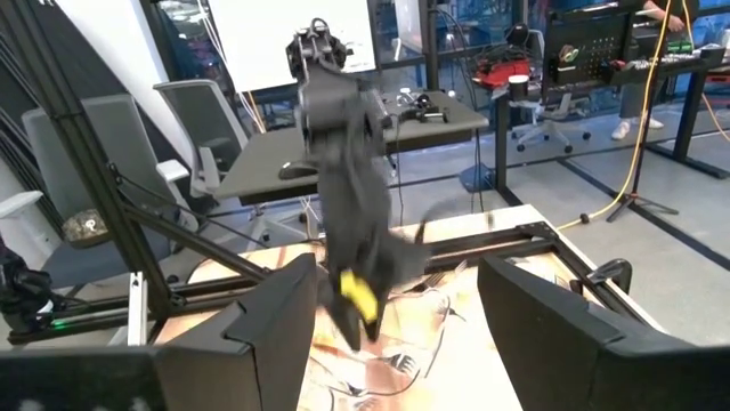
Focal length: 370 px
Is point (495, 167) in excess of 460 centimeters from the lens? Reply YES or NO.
NO

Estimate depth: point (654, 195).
About 243 centimeters.

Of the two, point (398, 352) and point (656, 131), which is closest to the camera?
Looks like point (398, 352).

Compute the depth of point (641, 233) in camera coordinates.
That's 210 centimeters.

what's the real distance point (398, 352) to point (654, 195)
Straight line: 266 centimeters.

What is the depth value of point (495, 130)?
Estimated at 260 centimeters.

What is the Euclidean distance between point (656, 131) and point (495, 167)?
About 167 centimeters, straight-line.

